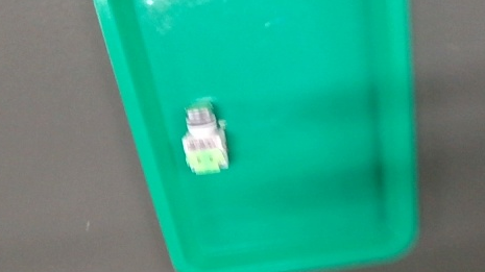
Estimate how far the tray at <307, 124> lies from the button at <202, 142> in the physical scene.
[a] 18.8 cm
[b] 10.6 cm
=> b
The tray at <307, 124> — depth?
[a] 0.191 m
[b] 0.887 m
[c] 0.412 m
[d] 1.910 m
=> c
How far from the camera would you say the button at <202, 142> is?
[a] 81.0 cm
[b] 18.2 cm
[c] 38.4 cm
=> c
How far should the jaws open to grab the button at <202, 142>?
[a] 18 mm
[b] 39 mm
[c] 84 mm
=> b
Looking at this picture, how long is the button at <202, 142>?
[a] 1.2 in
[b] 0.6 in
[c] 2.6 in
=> c
